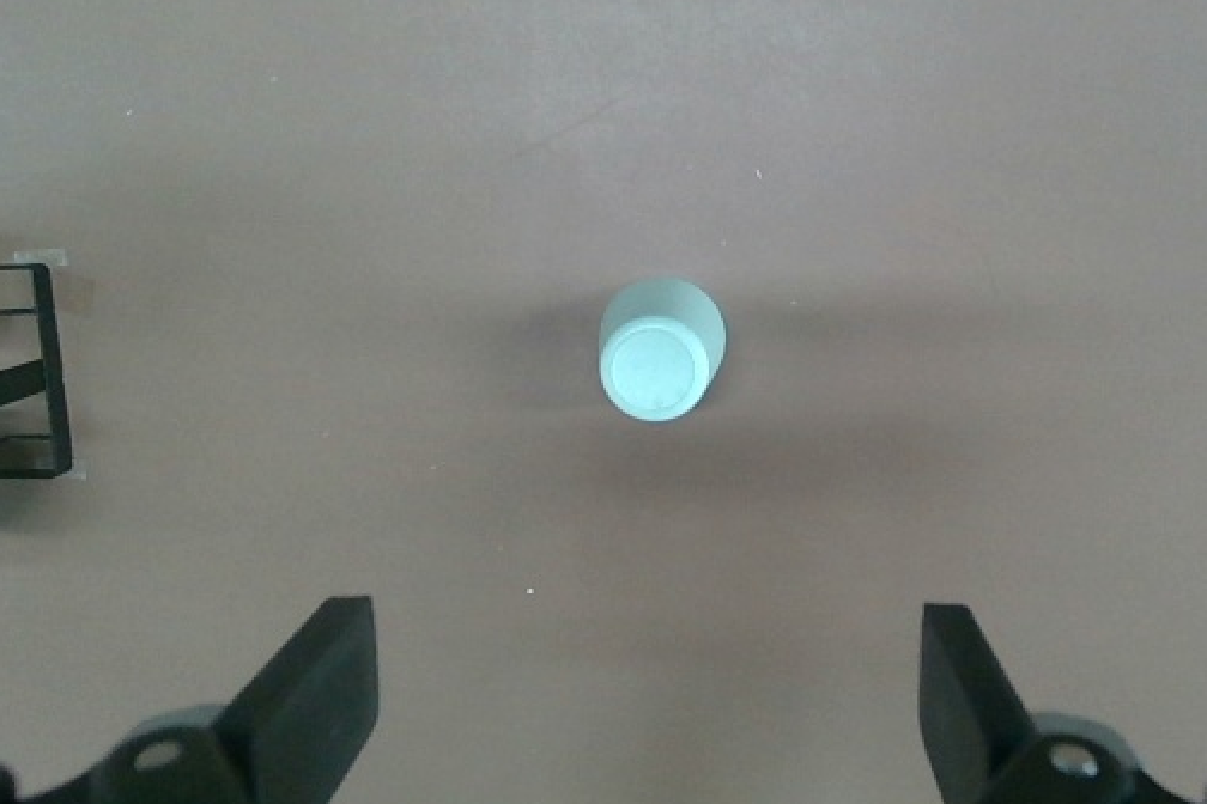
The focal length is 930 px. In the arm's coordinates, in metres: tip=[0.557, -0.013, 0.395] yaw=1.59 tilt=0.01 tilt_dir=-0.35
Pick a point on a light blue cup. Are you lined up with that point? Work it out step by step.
Light blue cup: pixel (662, 326)
Where the gripper would land: (694, 327)
Error right in the image ≈ -0.016 m
Error up in the image ≈ 0.003 m
Image right, in the arm's axes = (cos(yaw), sin(yaw)) = (cos(1.59), sin(1.59)) = (-0.019, 1.000)
Image up, in the arm's axes = (-sin(yaw), cos(yaw)) = (-1.000, -0.019)
Move = error right × image right + error up × image up = -0.016 × (-0.019, 1.000) + 0.003 × (-1.000, -0.019) = (-0.003, -0.016) m
Goal = tip + move = (0.557, -0.013) + (-0.003, -0.016) = (0.554, -0.029) m
Length of the move = √((-0.003)² + (-0.016)²) = 0.016 m
Lined up (within 0.02 m)? 0.016 < 0.02, so yes
